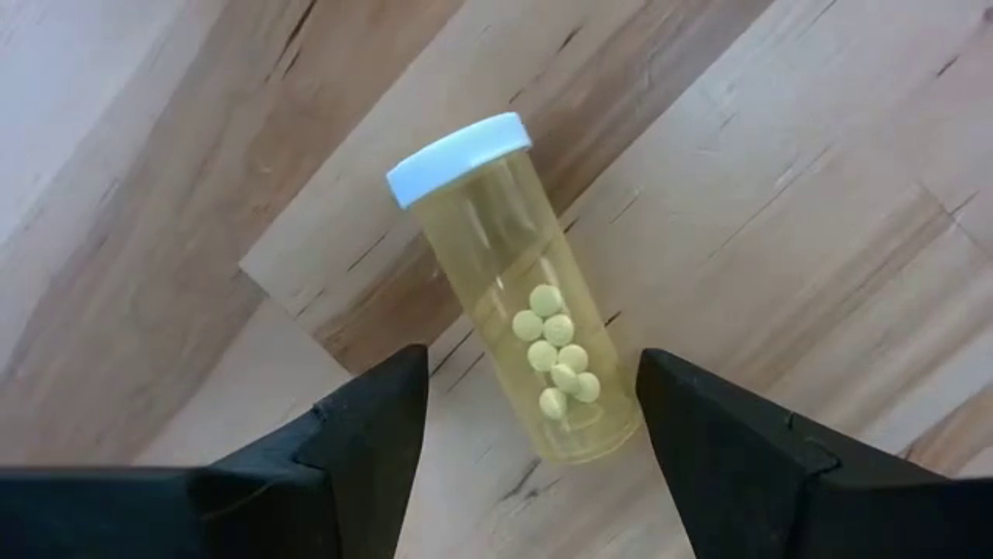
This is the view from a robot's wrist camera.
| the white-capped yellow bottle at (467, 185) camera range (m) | 0.094 |
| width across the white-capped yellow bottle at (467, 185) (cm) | 2.3 |
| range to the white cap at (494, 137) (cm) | 9.1 |
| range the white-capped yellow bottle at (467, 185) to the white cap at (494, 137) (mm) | 10 |
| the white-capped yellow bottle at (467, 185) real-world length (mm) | 71 |
